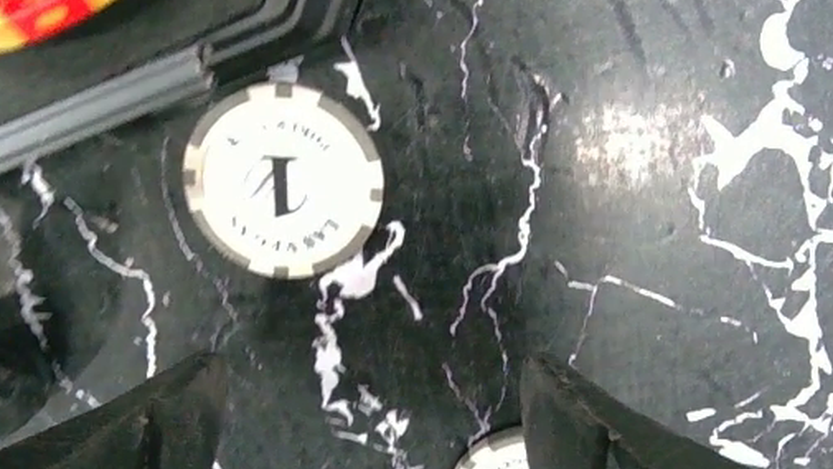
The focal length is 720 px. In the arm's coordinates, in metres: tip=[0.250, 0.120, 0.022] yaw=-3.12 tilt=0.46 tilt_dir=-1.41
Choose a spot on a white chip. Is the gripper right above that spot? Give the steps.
White chip: pixel (284, 174)
Spot straight below the gripper: (373, 341)
Gap right in the image ≈ -0.016 m
Gap up in the image ≈ 0.039 m
Image right, in the arm's axes = (cos(yaw), sin(yaw)) = (cos(-3.12), sin(-3.12)) = (-1.000, -0.022)
Image up, in the arm's axes = (-sin(yaw), cos(yaw)) = (0.022, -1.000)
Move = gap right × image right + gap up × image up = -0.016 × (-1.000, -0.022) + 0.039 × (0.022, -1.000) = (0.017, -0.039) m
Goal = tip + move = (0.250, 0.120) + (0.017, -0.039) = (0.267, 0.081) m
Length of the move = √(0.017² + (-0.039)²) = 0.043 m
Lined up (within 0.02 m)? 0.043 ≥ 0.02, so no
